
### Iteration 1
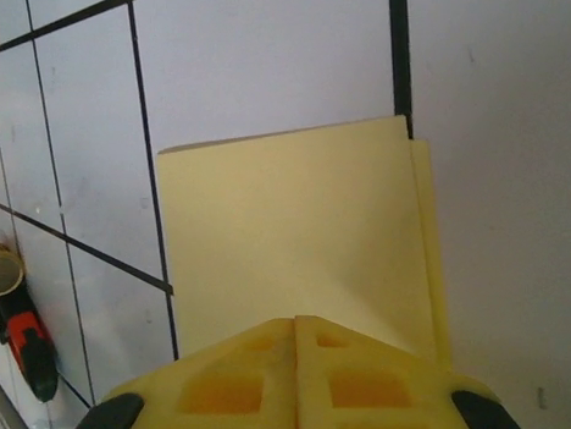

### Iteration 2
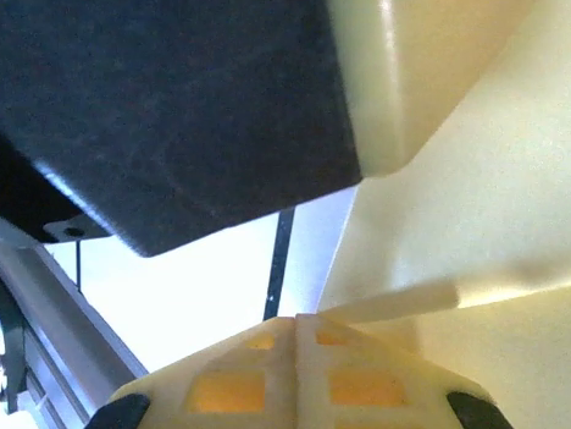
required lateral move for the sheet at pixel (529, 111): right
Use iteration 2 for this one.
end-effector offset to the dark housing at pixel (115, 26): left by 1 centimeter, up by 7 centimeters, back by 3 centimeters

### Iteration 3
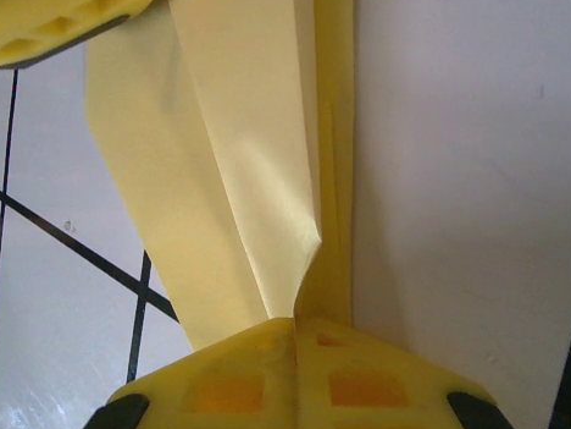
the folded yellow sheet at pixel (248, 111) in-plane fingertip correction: left by 1 centimeter, up by 4 centimeters

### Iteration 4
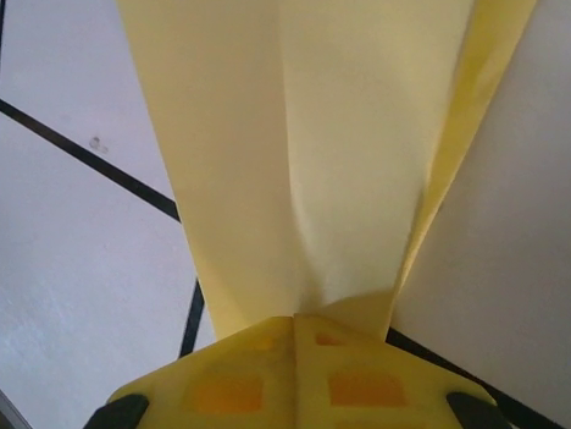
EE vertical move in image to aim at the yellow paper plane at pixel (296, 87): up

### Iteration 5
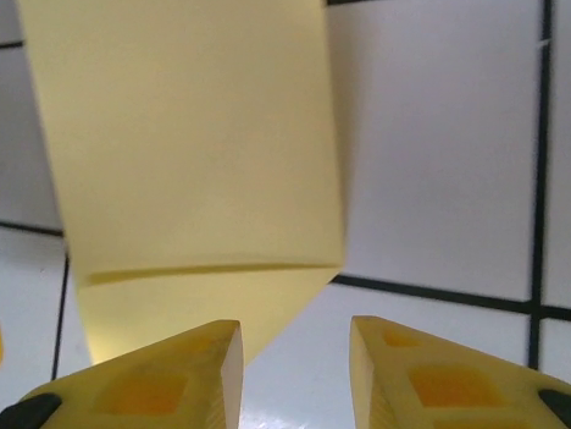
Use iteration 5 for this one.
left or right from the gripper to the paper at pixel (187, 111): left
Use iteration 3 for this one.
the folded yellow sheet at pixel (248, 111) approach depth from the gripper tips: 2 centimeters
